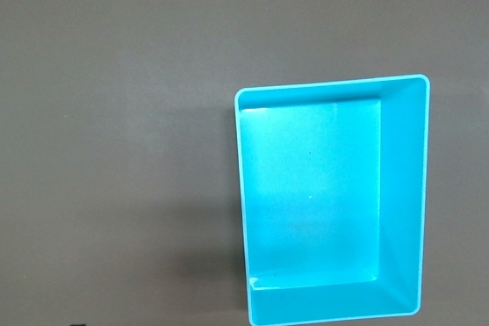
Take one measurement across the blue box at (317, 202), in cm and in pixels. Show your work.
Actual size: about 25.2 cm
Edges: (242, 207), (424, 195)
Size in the image = sqrt((424 - 242)^2 + (207 - 195)^2) = 182 px
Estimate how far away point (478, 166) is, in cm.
53.6
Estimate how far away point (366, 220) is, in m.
0.548
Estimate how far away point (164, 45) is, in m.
0.496
